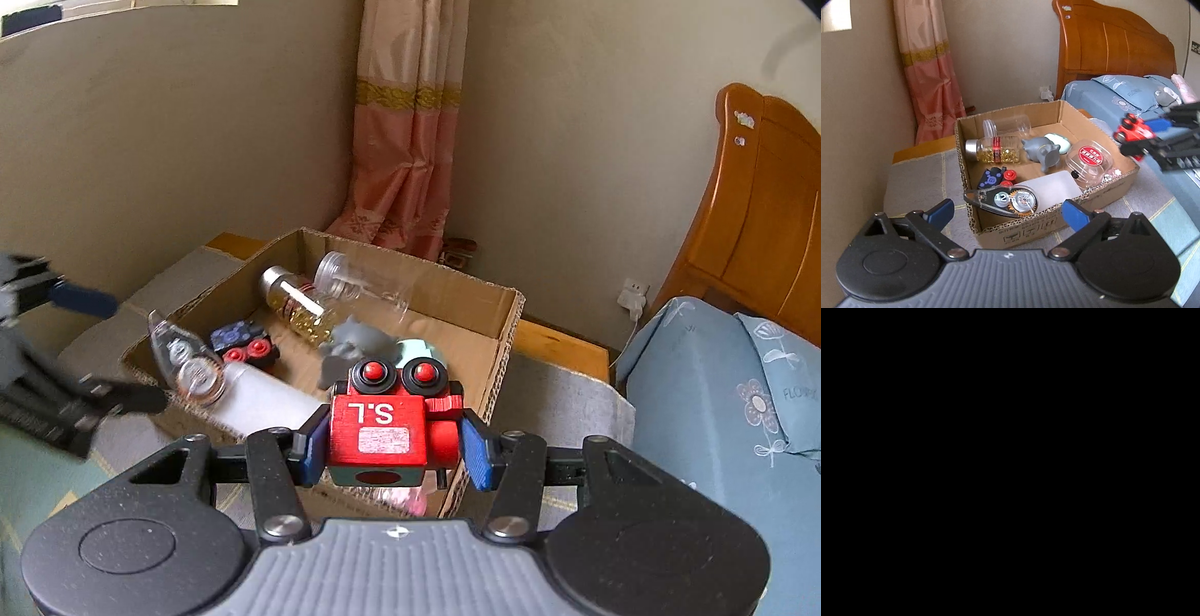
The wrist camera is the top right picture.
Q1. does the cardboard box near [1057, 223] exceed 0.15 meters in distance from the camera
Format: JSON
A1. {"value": true}

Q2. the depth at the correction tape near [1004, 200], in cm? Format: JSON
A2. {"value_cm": 19.0}

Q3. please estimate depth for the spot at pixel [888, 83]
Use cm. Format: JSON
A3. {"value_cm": 47.4}

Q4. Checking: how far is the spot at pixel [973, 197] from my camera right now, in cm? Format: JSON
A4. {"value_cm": 17.9}

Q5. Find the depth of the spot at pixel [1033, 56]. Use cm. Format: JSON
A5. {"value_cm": 102.7}

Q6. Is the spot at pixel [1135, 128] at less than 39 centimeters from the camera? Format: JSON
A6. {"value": true}

